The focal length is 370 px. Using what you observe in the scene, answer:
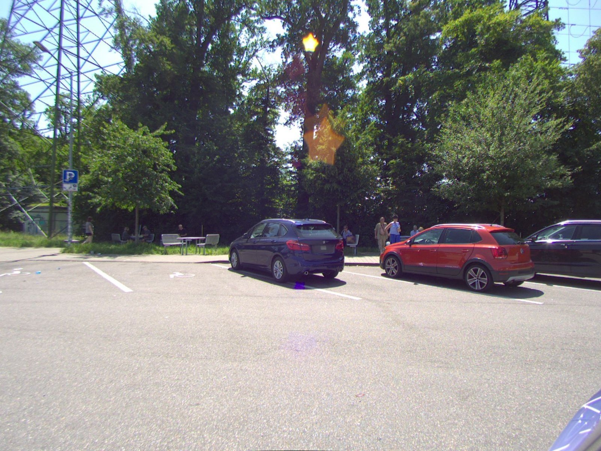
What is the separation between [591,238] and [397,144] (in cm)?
1685

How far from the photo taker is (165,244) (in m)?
16.4

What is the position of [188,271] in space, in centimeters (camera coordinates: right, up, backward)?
(-330, -131, -1094)

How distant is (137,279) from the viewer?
372 inches

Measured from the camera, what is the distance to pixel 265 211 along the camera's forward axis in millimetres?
29525

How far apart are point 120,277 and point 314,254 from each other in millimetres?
5040

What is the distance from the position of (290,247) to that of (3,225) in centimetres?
5267

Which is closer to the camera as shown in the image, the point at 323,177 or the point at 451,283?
the point at 451,283

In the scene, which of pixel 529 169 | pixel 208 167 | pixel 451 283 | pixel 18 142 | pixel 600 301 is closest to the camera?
pixel 600 301

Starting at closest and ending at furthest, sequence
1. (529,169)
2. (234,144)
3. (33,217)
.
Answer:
1. (529,169)
2. (234,144)
3. (33,217)

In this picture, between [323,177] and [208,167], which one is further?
[208,167]

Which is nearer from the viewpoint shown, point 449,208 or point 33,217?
point 449,208

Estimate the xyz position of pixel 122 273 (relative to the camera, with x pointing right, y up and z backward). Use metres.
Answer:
(-4.98, -1.29, -10.40)

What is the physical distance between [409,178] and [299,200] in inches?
342

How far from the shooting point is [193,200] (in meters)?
25.8

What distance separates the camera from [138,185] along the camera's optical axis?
17.4 meters

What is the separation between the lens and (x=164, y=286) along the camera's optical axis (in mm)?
8345

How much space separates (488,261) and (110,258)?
12.8 meters

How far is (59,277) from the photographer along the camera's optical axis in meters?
9.68

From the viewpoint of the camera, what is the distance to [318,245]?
9.15m

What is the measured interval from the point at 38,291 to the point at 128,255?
8181 millimetres

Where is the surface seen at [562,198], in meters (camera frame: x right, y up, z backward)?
(13.82, 1.39, -19.87)

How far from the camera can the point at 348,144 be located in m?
18.1
